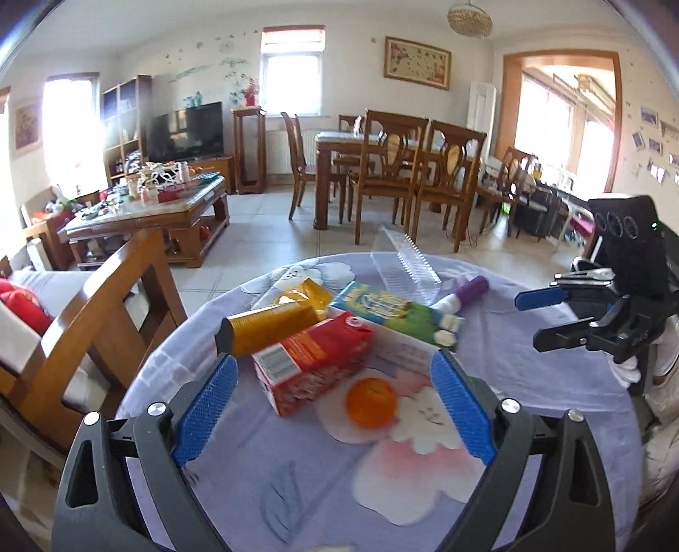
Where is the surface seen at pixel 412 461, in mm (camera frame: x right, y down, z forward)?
(56, 126, 150)

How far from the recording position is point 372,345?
0.687 feet

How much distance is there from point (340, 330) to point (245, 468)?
125 mm

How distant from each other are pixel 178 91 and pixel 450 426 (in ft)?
14.090

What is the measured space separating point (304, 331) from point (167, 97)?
4.265 m

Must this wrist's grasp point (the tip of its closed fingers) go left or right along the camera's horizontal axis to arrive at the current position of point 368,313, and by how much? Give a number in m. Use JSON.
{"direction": "right", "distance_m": 0.029}

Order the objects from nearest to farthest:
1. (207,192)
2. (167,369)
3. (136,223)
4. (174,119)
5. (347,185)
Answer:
1. (167,369)
2. (136,223)
3. (207,192)
4. (347,185)
5. (174,119)

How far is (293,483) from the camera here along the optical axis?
0.136 metres

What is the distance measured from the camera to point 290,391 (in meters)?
0.165

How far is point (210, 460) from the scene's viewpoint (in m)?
0.139

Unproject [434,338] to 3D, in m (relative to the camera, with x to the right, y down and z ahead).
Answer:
(0.080, 0.043, 0.196)

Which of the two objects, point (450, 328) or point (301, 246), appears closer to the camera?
point (450, 328)

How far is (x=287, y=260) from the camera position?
174.2 centimetres

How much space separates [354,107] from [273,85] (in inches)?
44.73

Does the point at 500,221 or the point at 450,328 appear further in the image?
the point at 500,221

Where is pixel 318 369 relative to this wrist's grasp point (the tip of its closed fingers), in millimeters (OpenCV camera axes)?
(-11, 22, 40)

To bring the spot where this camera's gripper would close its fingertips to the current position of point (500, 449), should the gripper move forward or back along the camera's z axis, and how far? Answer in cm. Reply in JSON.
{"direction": "back", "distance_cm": 8.1}

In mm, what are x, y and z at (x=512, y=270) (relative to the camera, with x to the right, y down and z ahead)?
(1512, -120, 1854)

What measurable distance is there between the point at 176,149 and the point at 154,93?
3.864 ft

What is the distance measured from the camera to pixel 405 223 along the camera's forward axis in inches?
76.27

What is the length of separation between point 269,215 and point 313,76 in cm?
211.0

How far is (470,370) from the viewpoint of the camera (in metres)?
0.215

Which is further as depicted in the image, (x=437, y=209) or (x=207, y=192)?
(x=437, y=209)

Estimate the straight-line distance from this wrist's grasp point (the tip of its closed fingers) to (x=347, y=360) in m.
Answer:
0.062

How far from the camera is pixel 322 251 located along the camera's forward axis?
1863 millimetres

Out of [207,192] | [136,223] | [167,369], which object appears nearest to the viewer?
[167,369]

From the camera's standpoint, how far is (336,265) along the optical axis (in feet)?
1.131
